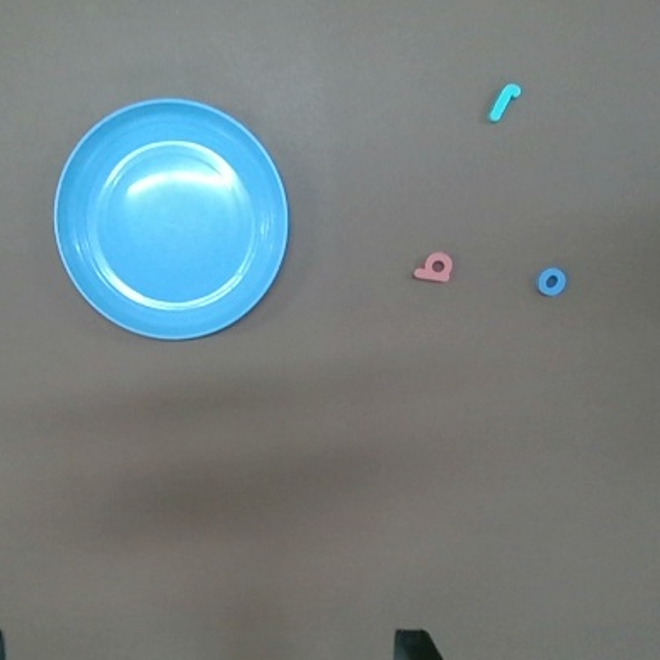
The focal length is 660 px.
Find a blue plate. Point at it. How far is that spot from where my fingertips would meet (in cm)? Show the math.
Where the fingertips would meet: at (202, 644), depth ≈ 16.4 cm
Blue plate: at (172, 201), depth ≈ 56.9 cm
Forward = object depth − fingertip depth = 56.9 − 16.4 = 40.5 cm
Right of the fingertips ≈ -5.1 cm
Down from the fingertips ≈ -23.0 cm
Total distance = √(forward² + right² + down²) = √(40.5² + (-5.1)² + (-23.0)²) = 46.9 cm
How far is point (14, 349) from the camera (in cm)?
60.1
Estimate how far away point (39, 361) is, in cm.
60.4
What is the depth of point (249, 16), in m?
0.539
